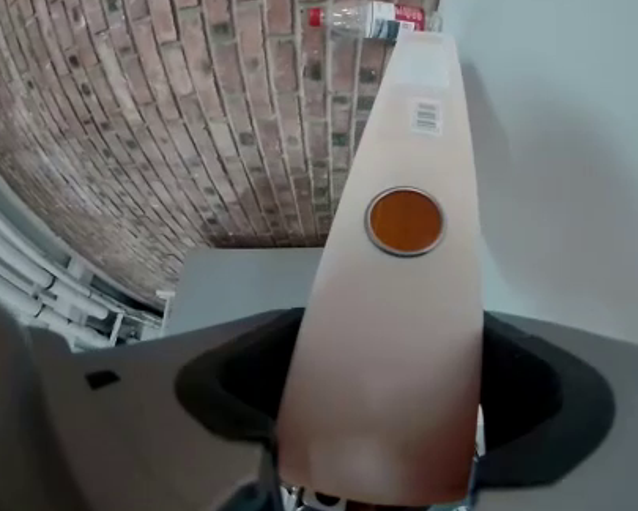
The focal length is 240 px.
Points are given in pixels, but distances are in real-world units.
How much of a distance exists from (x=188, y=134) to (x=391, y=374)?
687 mm

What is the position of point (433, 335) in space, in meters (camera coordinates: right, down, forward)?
(0.034, 0.026, 0.069)

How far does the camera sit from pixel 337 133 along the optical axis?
20.82 inches

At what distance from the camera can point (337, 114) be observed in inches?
18.88

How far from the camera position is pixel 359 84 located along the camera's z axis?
40.8 cm

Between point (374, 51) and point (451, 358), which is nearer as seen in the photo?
point (451, 358)

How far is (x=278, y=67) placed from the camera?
0.390 m

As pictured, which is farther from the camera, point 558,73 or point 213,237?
point 213,237

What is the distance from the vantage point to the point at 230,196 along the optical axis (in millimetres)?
761

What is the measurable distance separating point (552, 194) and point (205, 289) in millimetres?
938

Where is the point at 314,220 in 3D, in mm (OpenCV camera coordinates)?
(-19, -126, 863)

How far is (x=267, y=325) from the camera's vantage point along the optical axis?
0.080 m

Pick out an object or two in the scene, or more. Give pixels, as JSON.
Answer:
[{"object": "round orange sticker", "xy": [404, 220]}]

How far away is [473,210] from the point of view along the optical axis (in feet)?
0.262

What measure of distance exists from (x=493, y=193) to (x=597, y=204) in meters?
0.131

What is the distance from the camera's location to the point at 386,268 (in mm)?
82

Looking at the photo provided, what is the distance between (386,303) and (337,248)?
2.7 centimetres

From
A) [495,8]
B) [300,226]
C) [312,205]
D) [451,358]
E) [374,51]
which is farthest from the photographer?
[300,226]
